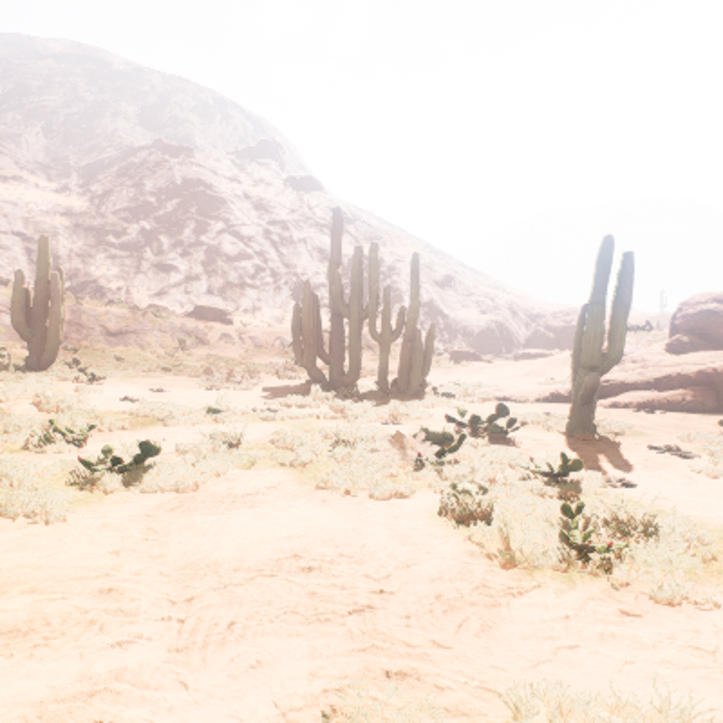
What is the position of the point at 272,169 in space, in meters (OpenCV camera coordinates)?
(-11.00, -22.60, 70.69)

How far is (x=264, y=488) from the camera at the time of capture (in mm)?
6297

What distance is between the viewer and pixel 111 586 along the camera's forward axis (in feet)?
11.7

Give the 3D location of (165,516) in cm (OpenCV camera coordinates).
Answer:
(-185, 146, 517)

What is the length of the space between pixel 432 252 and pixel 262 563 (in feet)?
242

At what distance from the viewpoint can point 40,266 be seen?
17.1 m

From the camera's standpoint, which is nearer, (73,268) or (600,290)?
(600,290)

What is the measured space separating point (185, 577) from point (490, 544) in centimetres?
242

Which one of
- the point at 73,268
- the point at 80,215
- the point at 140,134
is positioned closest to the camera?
the point at 73,268

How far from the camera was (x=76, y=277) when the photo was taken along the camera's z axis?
4292cm

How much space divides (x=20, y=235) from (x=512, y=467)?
1952 inches

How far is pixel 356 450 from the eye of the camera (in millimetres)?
7925

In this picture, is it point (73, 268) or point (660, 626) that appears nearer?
point (660, 626)

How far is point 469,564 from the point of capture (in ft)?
14.5

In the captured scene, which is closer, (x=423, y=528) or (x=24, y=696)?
(x=24, y=696)

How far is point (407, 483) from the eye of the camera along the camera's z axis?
650 cm

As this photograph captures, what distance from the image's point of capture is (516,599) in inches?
153

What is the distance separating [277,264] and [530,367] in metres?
29.9

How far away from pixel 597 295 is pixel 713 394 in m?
7.06

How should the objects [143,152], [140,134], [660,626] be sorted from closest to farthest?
[660,626], [143,152], [140,134]

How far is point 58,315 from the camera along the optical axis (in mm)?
16869

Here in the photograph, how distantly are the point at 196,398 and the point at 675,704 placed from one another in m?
12.1

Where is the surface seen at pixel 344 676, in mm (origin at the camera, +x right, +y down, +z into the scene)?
(-93, 1616, 2817)
